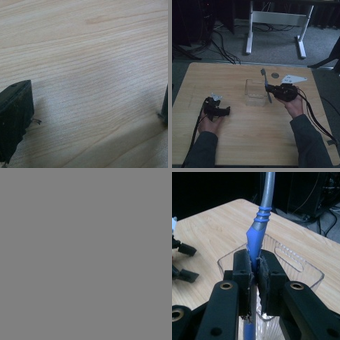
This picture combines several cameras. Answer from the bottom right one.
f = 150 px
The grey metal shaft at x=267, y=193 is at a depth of 9.1 cm.
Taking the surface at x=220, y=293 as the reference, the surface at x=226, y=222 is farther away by 42.9 cm.
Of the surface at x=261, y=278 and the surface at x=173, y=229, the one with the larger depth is the surface at x=173, y=229.
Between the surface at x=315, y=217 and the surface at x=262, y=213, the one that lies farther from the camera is the surface at x=315, y=217.
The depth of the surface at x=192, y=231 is 46.0 cm.
